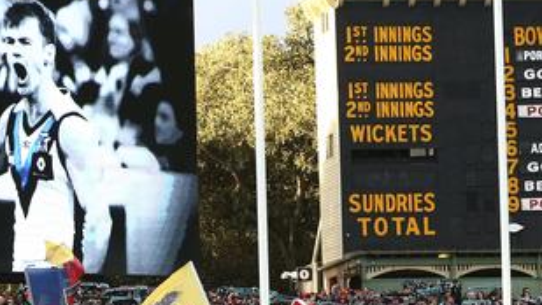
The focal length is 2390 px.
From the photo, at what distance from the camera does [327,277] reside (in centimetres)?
6307

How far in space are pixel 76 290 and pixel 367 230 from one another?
8.92 metres

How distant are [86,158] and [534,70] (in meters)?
12.1

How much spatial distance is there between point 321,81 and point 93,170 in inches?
354

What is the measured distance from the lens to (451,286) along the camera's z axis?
59.2 m

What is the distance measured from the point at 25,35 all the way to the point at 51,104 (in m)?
1.62

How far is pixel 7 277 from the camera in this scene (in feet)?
172

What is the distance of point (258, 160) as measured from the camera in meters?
33.0

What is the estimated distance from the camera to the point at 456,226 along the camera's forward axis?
58.9 meters

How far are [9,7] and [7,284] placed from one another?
25.7 ft

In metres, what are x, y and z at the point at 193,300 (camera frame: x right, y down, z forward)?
(-1.25, 2.40, 38.75)

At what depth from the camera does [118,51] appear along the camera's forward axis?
5465 cm

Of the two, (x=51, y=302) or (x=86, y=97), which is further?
(x=86, y=97)

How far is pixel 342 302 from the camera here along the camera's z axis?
56817 millimetres

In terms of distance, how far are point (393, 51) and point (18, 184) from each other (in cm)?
1093

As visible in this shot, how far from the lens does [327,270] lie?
2469 inches

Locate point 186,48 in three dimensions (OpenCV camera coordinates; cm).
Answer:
(-197, -244, 5598)

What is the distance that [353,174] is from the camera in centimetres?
5824

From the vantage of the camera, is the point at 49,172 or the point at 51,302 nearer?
the point at 51,302

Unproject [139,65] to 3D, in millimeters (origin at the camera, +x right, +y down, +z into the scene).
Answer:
(-3019, -1992, 54923)
